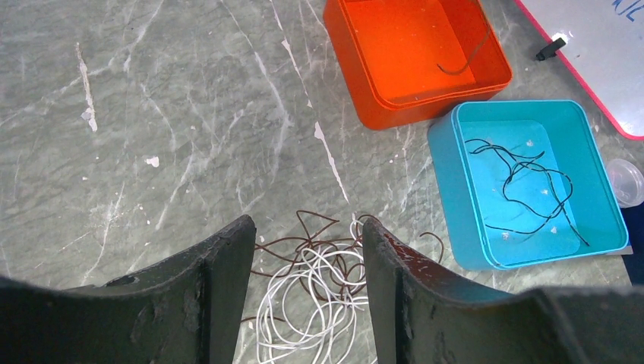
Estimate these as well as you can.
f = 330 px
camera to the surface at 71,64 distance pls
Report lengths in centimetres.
33.9 centimetres
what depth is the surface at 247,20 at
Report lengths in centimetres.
39.8 centimetres
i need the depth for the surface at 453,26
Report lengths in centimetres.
45.8 centimetres
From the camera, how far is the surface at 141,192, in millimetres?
322 millimetres
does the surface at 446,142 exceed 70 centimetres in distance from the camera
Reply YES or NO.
NO
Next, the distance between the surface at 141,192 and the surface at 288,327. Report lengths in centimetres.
19.6 centimetres
